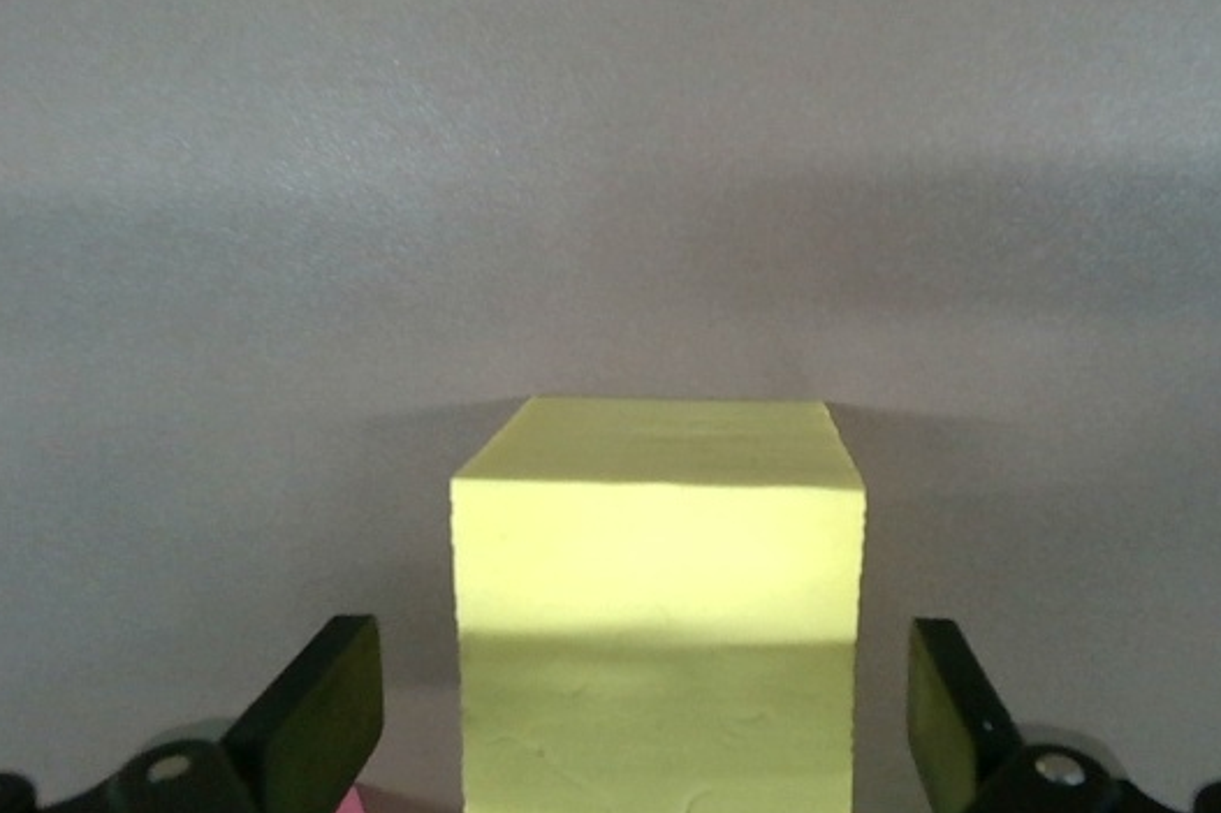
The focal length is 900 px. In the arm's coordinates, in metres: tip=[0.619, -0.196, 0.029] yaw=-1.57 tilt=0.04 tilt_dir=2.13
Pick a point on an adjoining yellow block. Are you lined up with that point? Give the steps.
Adjoining yellow block: pixel (659, 552)
Spot straight below the gripper: (643, 669)
Offset right in the picture ≈ 0.005 m
Offset up in the picture ≈ 0.032 m
Picture right, in the arm's axes = (cos(yaw), sin(yaw)) = (cos(-1.57), sin(-1.57)) = (0.001, -1.000)
Picture up, in the arm's axes = (-sin(yaw), cos(yaw)) = (1.000, 0.001)
Move = offset right * picture right + offset up * picture up = 0.005 * (0.001, -1.000) + 0.032 * (1.000, 0.001) = (0.032, -0.005) m
New position = tip + move = (0.619, -0.196) + (0.032, -0.005) = (0.651, -0.201) m
Distance to move = sqrt(0.032^2 + (-0.005)^2) = 0.032 m
Lined up (within 0.02 m)? 0.032 >= 0.02, so no
